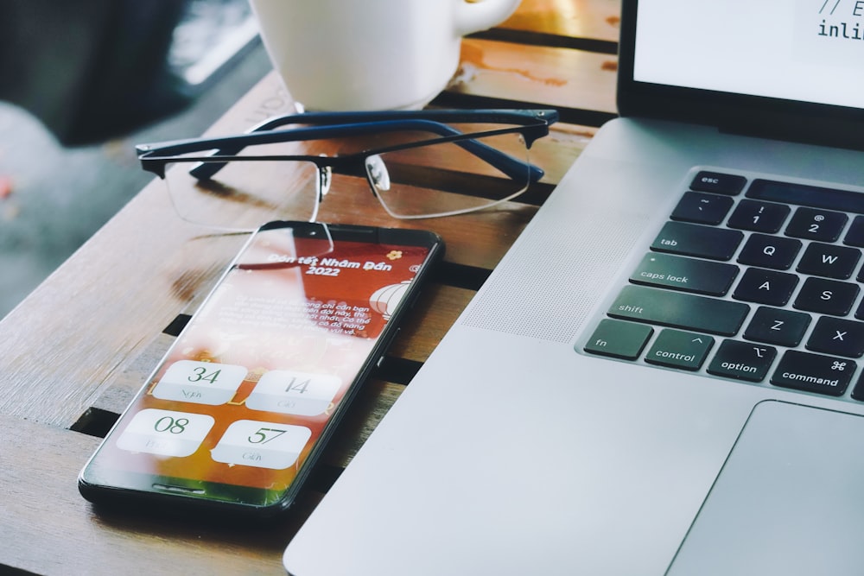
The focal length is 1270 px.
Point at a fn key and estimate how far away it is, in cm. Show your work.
Location: (619, 339)
Endpoints: (585, 344), (650, 337)
Size in the image = √((650 − 585)² + (344 − 337)²) = 65 px
Real size ≈ 1.8 cm
Depth = focal length × real size ÷ size in the image = 1270 × 1.8 ÷ 65 = 35.2 cm
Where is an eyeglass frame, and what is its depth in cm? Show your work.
Location: (359, 127)
Endpoints: (138, 155), (546, 134)
Size in the image = √((546 − 138)² + (155 − 134)²) = 409 px
Real size ≈ 13.7 cm
Depth = focal length × real size ÷ size in the image = 1270 × 13.7 ÷ 409 = 42.5 cm
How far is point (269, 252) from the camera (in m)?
0.401
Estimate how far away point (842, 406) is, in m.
0.319
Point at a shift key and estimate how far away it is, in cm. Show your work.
Location: (678, 310)
Endpoints: (614, 301), (746, 317)
Size in the image = √((746 − 614)² + (317 − 301)²) = 133 px
Real size ≈ 3.6 cm
Depth = focal length × real size ÷ size in the image = 1270 × 3.6 ÷ 133 = 34.4 cm
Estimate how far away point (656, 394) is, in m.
0.328
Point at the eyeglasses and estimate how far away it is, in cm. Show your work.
Location: (353, 155)
Endpoints: (146, 168), (547, 130)
Size in the image = √((547 − 146)² + (168 − 130)²) = 403 px
Real size ≈ 13.8 cm
Depth = focal length × real size ÷ size in the image = 1270 × 13.8 ÷ 403 = 43.5 cm
